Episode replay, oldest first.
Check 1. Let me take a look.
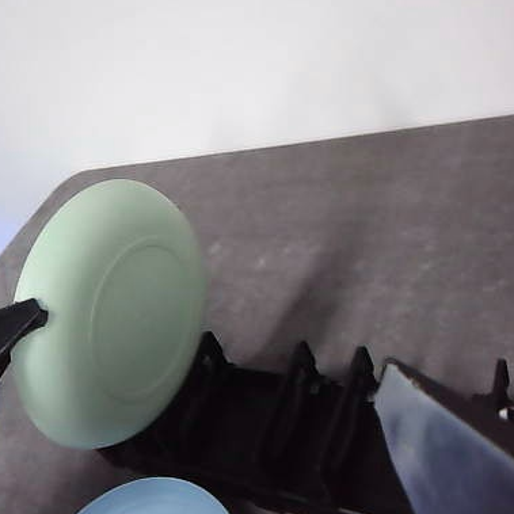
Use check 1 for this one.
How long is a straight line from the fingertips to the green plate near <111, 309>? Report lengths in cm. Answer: 29.1 cm
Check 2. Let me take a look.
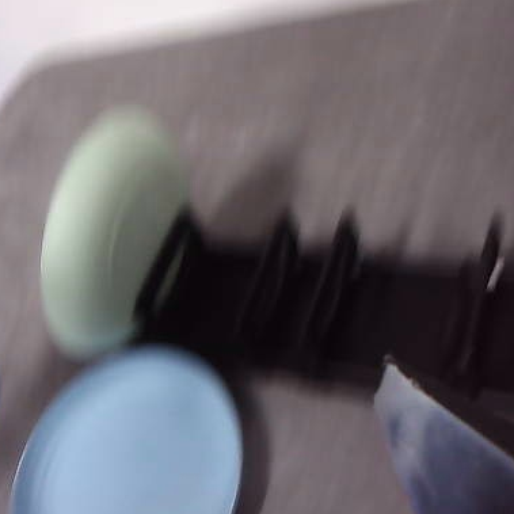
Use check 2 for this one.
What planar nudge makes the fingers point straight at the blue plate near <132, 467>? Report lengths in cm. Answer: 4.5 cm to the left; 26.0 cm down
